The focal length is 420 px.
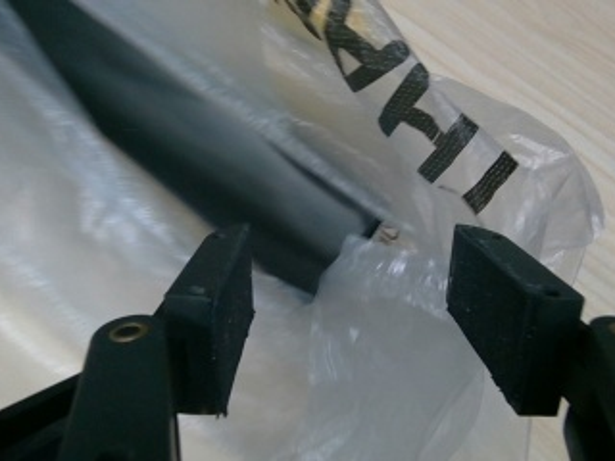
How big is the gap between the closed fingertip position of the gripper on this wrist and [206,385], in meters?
0.053

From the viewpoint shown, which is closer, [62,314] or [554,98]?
[62,314]

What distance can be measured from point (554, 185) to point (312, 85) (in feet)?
0.443

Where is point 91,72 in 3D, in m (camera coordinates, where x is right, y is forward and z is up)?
(-0.106, 0.206, 0.078)

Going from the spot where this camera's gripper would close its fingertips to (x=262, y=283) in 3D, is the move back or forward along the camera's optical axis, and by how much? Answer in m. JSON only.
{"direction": "forward", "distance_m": 0.085}

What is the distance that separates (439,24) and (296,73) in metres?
0.087

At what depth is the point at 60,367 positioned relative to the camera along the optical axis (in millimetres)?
185

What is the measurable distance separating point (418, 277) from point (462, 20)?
149mm

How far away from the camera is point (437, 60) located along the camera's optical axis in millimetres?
226

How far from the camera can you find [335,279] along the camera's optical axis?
19.8cm

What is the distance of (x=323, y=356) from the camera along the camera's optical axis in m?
0.192

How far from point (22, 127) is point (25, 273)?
72mm

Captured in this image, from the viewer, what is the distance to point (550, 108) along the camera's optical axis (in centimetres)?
22.3

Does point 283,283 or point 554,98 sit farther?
point 554,98

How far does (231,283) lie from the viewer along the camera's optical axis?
82 millimetres

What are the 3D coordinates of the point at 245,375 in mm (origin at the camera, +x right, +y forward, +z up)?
(-28, 187, -65)

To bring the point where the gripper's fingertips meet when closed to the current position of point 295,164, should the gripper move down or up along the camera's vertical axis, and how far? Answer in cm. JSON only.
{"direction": "up", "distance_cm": 3.9}

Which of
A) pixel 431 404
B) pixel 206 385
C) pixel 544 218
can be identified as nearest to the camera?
pixel 206 385

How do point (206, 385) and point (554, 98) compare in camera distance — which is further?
point (554, 98)

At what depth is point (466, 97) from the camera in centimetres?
22.1

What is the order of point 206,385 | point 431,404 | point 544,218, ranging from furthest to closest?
1. point 544,218
2. point 431,404
3. point 206,385

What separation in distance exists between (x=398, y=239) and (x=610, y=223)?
112 mm

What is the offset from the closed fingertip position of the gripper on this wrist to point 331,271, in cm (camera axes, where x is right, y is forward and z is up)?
(0.1, 8.6, -1.3)

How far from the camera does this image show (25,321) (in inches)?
7.45

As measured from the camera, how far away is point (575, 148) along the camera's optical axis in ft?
0.715

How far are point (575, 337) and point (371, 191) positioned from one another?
0.143m

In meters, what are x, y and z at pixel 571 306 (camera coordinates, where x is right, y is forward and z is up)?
(0.045, 0.069, -0.013)
